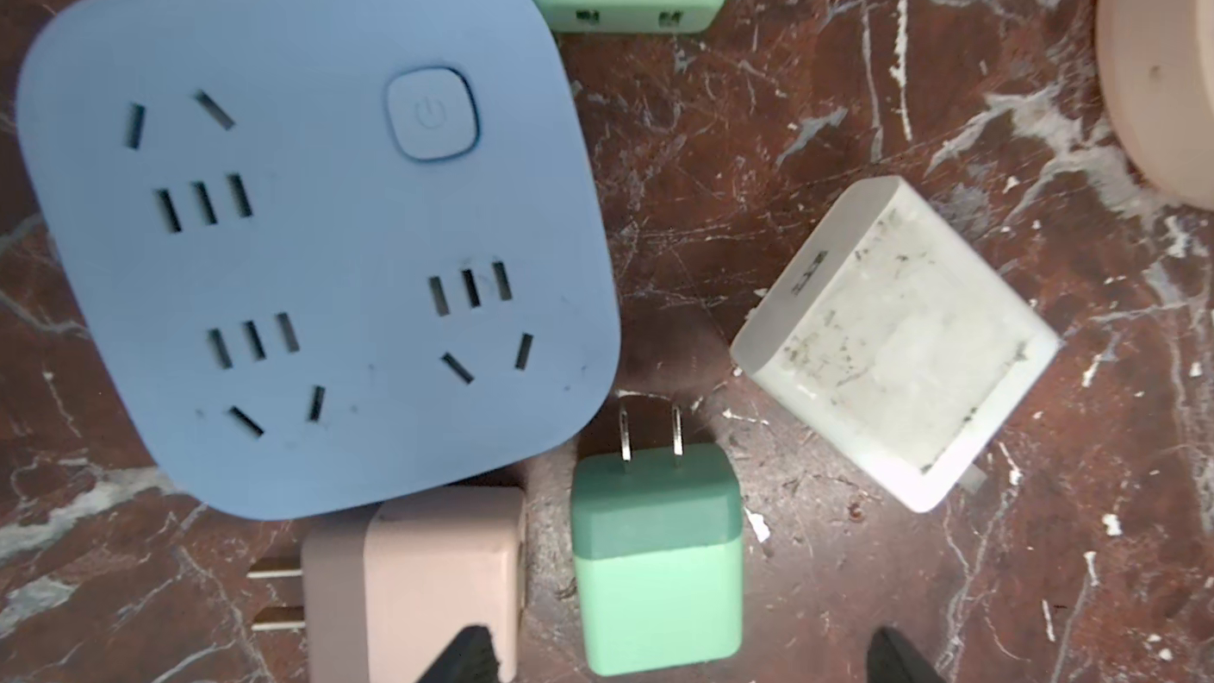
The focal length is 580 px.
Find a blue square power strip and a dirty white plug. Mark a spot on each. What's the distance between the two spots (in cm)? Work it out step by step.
Blue square power strip: pixel (313, 222), depth ≈ 11.1 cm
Dirty white plug: pixel (894, 338), depth ≈ 13.1 cm
Gap across the image ≈ 12.0 cm
Depth gap = 13.1 − 11.1 = 2.0 cm
Straight-line distance = √(gap across the image² + depth gap²) = √(12.0² + 2.0²) = 12.2 cm
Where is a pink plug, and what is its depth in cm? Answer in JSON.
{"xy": [418, 588], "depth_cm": 13.1}
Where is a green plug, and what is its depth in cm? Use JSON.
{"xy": [657, 562], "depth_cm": 13.8}
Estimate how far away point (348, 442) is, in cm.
11.9
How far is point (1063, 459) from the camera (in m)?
0.181
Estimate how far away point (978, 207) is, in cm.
16.2
